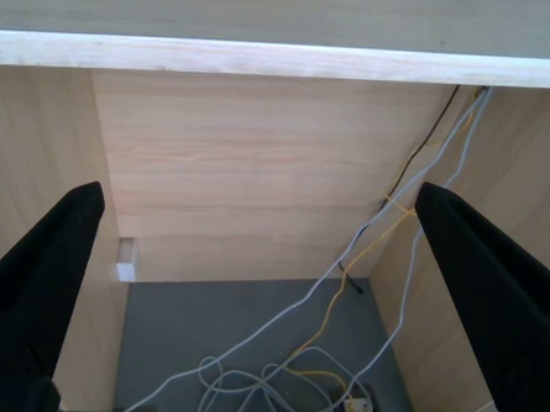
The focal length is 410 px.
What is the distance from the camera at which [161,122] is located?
0.75 metres

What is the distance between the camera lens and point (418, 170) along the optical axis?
3.130 feet

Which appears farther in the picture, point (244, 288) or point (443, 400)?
point (244, 288)

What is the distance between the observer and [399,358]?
3.641ft

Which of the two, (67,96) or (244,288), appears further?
(244,288)

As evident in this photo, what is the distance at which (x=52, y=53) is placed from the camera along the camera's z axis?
0.14 m

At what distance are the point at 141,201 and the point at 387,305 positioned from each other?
28.20 inches

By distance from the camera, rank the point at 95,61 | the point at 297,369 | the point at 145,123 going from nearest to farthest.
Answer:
the point at 95,61, the point at 145,123, the point at 297,369

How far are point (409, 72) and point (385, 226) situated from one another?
0.96 m

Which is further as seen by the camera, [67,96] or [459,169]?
[459,169]

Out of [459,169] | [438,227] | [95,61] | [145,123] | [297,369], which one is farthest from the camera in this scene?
[297,369]

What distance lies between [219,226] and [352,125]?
1.274 ft

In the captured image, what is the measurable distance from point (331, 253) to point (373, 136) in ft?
1.28

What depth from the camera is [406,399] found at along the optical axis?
1.06m

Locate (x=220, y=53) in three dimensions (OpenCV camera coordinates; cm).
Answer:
(-2.0, -5.6, 15.0)

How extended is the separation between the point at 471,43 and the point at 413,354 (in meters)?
1.02

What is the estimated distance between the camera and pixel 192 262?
1069 mm

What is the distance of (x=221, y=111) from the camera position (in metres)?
0.77

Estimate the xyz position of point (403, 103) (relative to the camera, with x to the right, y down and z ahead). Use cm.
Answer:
(25.0, -20.0, 83.3)

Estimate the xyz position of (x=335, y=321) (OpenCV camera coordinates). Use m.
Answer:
(0.165, 0.323, 1.145)

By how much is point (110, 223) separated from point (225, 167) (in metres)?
0.28

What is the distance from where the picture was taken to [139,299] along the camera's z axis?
42.67 inches

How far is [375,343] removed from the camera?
1.13 m
